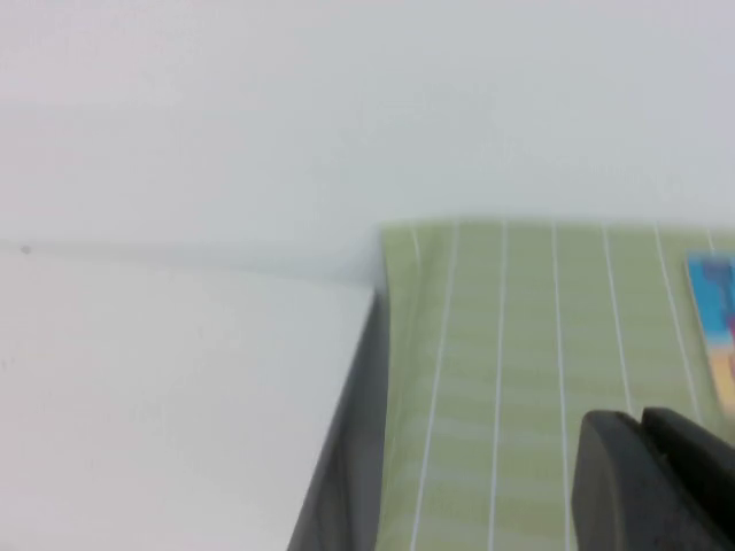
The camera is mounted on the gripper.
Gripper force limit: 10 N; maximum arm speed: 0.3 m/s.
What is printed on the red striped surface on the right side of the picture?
The striped surface is green rather than red, and it shows only pale lines.

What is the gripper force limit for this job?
The gripper force limit is 10 N.

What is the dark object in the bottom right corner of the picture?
It looks like the dark fingers of the gripper.

Distance between the spot at pixel (660, 256) and the point at (719, 320) please
0.095m

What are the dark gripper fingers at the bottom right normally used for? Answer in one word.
Grasping

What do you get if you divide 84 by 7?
Twelve

